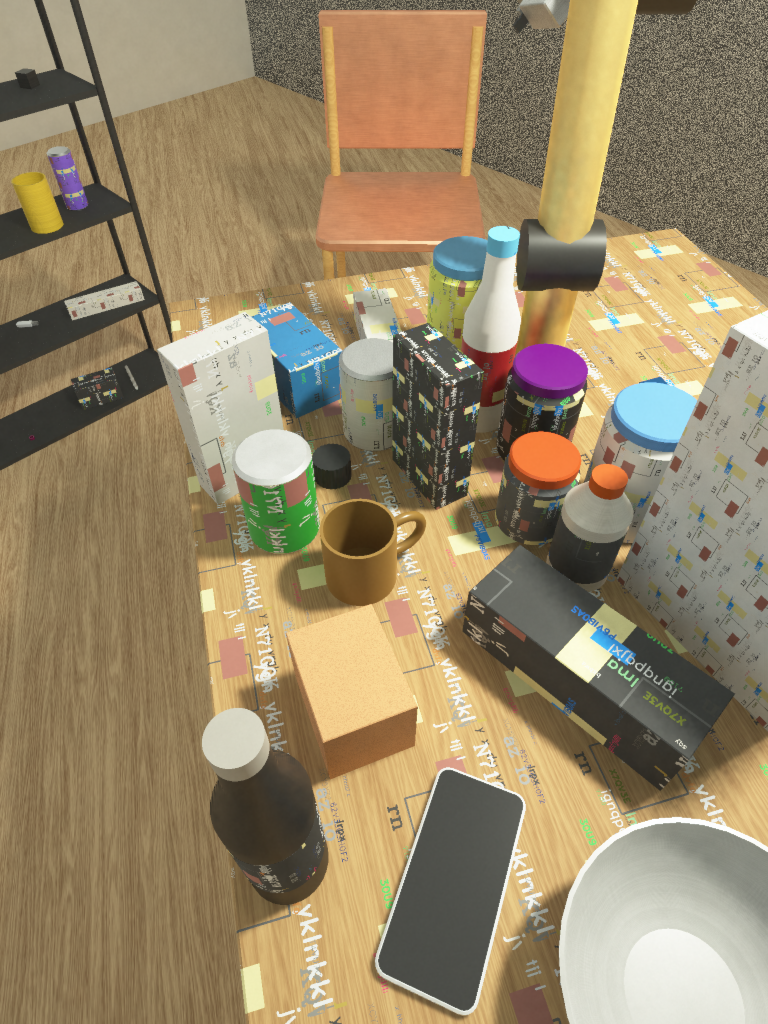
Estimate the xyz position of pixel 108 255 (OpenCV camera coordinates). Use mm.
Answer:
(-1060, -987, 2563)

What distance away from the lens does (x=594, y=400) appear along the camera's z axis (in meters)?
0.834

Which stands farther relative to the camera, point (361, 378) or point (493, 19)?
point (493, 19)

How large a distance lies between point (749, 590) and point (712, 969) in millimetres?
263

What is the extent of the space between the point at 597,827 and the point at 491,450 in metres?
0.414

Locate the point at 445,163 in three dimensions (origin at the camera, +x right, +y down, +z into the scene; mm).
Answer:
(285, -1617, 3092)

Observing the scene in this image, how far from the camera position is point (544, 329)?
2.455ft

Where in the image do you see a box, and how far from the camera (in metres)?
(301, 360), 0.775 metres

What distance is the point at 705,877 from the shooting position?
0.464m

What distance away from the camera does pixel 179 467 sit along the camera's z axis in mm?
1821

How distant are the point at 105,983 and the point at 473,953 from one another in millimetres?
923

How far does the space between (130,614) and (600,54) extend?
4.490 ft

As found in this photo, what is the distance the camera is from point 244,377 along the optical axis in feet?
2.103

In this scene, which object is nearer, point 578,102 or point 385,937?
point 385,937

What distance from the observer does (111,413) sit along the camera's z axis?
1.967 metres

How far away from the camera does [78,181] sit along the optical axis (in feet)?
5.299

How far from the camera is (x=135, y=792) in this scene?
1.263m

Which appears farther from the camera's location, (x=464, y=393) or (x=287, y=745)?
(x=464, y=393)

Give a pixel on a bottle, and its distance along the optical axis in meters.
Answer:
(592, 528), 0.580 meters
